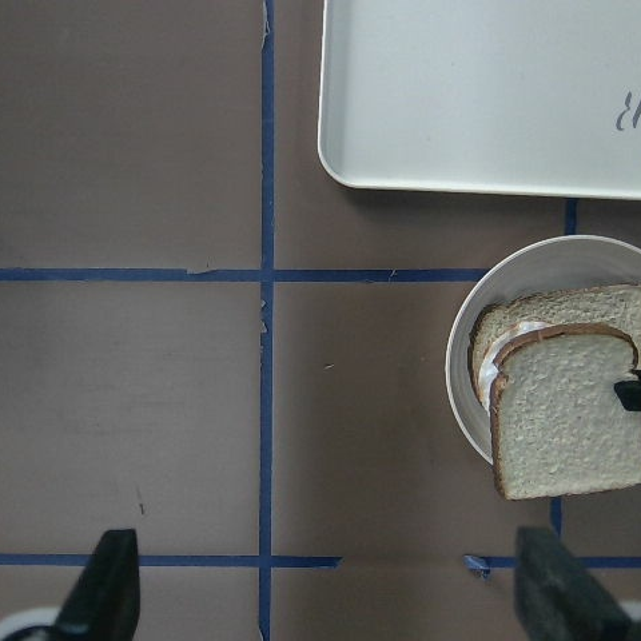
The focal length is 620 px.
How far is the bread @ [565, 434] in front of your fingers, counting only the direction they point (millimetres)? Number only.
294
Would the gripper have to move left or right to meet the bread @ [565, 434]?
right
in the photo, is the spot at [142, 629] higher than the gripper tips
no
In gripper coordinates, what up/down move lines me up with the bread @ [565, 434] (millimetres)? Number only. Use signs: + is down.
57
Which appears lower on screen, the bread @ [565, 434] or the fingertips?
the fingertips
